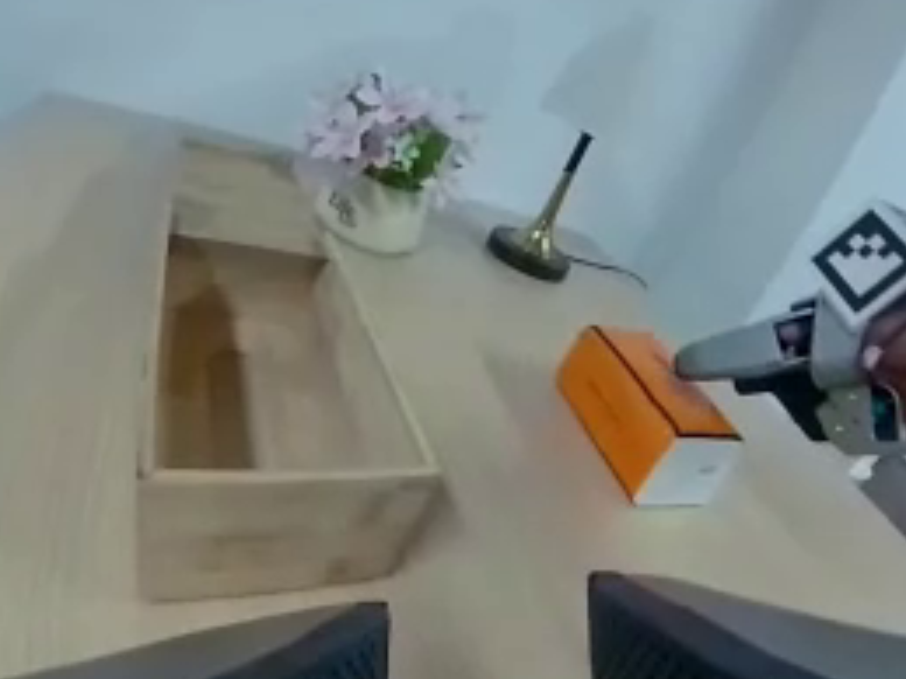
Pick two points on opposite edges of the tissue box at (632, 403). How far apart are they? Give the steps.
Real span ≈ 17.3 cm
Edge pixels: (578, 338), (712, 499)
Apparent span = √((712 − 578)² + (499 − 338)²) = 209 px
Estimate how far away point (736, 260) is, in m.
1.103
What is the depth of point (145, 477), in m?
0.145
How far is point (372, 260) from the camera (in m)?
0.549
